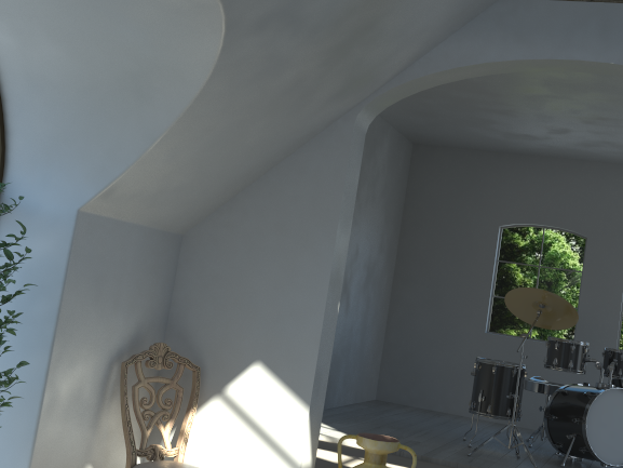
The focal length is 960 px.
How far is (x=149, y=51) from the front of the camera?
4.53m

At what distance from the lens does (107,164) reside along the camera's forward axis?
4956mm

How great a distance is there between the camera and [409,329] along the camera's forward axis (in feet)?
35.5

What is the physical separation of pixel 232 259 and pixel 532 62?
218 cm

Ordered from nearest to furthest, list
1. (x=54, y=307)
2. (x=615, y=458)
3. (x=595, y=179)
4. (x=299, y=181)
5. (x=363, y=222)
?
(x=54, y=307), (x=299, y=181), (x=615, y=458), (x=363, y=222), (x=595, y=179)

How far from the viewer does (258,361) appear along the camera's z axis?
19.2ft

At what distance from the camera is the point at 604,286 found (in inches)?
400

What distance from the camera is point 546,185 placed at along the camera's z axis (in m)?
10.5

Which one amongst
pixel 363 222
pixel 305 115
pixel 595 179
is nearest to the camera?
pixel 305 115

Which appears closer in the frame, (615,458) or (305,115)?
(305,115)

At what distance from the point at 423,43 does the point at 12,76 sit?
7.54ft

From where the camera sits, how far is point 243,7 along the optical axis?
4150 mm

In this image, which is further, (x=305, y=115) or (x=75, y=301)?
(x=305, y=115)

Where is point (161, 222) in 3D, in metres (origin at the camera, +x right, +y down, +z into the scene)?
(-0.89, -0.07, 5.74)

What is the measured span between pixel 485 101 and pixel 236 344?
11.7 ft

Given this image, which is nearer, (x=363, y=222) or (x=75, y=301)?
(x=75, y=301)

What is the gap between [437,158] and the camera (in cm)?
1092

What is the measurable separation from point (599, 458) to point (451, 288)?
10.8ft

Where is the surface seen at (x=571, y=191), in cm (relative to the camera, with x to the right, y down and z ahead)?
(285, -46, 1037)

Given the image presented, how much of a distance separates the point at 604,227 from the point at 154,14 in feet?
23.4

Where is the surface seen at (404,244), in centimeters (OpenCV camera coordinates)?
(106, 12, 1094)

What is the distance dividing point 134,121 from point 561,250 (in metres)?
6.73

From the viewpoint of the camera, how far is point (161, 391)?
5.74 m
